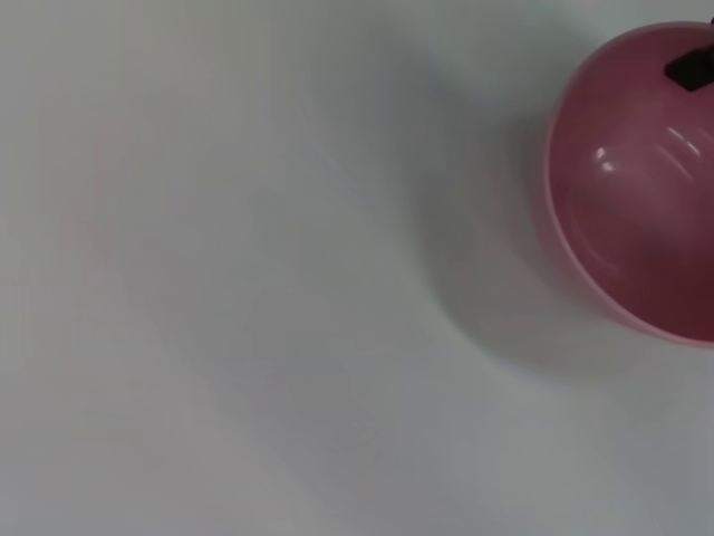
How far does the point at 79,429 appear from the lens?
0.326 metres

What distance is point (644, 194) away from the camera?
35.6 cm

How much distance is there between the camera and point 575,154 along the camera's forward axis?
348mm

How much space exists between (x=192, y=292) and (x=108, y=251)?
0.045 meters

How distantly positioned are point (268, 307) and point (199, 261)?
0.134 feet

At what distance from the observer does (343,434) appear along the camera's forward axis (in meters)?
0.342

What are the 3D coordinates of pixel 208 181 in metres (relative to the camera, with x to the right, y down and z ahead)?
(-0.074, -0.047, 0.341)

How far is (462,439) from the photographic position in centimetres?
35.0

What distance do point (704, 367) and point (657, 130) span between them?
12.8 centimetres

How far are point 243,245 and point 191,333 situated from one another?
0.166ft

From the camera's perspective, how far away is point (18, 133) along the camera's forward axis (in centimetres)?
33.4

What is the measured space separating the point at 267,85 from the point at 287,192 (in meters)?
0.055

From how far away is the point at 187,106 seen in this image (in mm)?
341

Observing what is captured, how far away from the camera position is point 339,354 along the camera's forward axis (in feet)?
1.129

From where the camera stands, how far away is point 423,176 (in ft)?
1.153

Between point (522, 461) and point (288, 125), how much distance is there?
210 millimetres

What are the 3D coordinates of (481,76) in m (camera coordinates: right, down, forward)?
(0.064, -0.103, 0.354)

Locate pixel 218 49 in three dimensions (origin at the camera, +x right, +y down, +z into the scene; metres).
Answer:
(-0.069, -0.113, 0.342)
